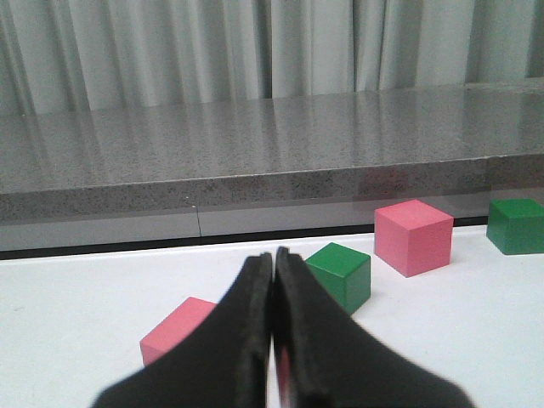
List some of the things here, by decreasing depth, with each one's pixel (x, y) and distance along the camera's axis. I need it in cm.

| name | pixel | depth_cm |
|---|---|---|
| green cube | [516, 226] | 46.9 |
| red cube | [414, 237] | 44.2 |
| green cube | [344, 273] | 38.8 |
| red cube | [183, 320] | 32.9 |

